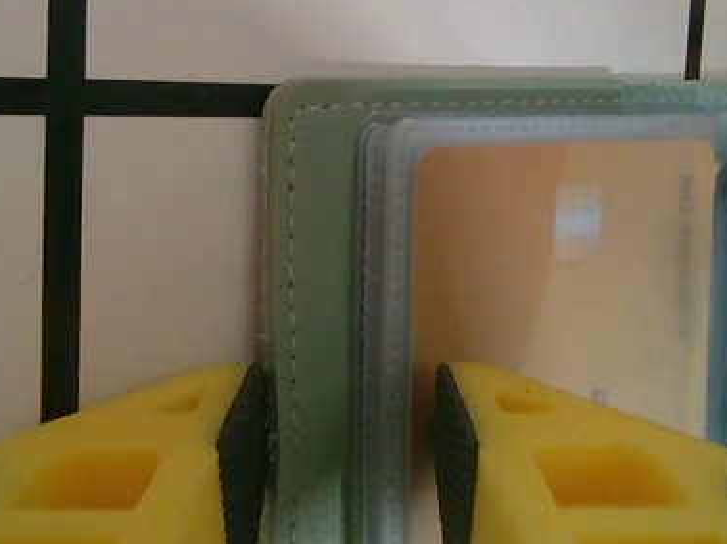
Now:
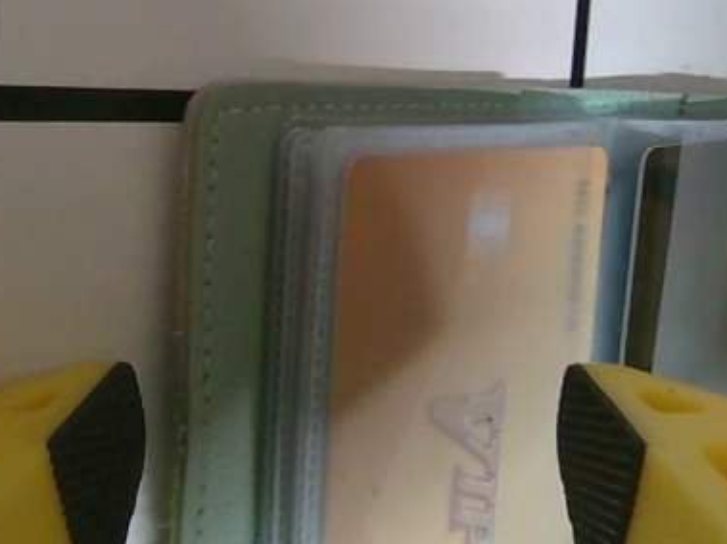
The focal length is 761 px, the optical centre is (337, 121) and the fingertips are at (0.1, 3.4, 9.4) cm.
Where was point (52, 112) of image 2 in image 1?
[146, 106]
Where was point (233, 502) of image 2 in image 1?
[325, 516]
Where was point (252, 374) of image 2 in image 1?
[340, 378]
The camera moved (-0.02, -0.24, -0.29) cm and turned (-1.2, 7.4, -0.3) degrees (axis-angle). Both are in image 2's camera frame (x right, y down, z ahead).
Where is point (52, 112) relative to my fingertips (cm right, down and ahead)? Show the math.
Match in image 1: (146, 106)
Lens distortion: small
Corrected for the turn = (146, 106) rotated by (1.2, -7.4, 0.3) degrees = (37, 88)
Parallax in y = 88 − 112 = -24 px
Pixels from centre = 88 − 121 = -33 px
Depth = (focal length × move down − pixels from centre × move ahead) / parallax = (761 × (-0.24) − (-33) × (-0.29)) / (-24) = (-182.64 − 9.57) / (-24) = -192.21 / (-24) = 8.0 cm
Right of the camera = (x − centre x) × depth / focal length = (52 − 337) × 8.0 / 761 = -3.0 cm
Down from the camera = (y − centre y) × depth / focal length = (112 − 121) × 8.0 / 761 = -0.1 cm
From the fingertips = (right, down, depth) − fingertips = (-3.0, -0.1, 8.0) − (0.1, 3.4, 9.4) = (-3.1, -3.5, -1.4) cm
Is that point where the fingertips would close? no
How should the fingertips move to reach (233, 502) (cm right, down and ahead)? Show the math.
Match in image 1: (325, 516)
Lens distortion: small
Corrected for the turn = (325, 516) rotated by (1.2, -7.4, 0.3) degrees = (225, 500)
Parallax in x = 225 − 233 = -8 px, too small to triangulate
Depth by eye ≈ 9.7 cm
Right of the camera = (x − centre x) × depth / focal length = (233 − 337) × 9.7 / 761 = -1.3 cm
Down from the camera = (y − centre y) × depth / focal length = (502 − 121) × 9.7 / 761 = 4.9 cm
From the fingertips = (right, down, depth) − fingertips = (-1.3, 4.9, 9.7) − (0.1, 3.4, 9.4) = (-1.4, 1.5, 0.3) cm
Is that point where the fingertips would close? maybe
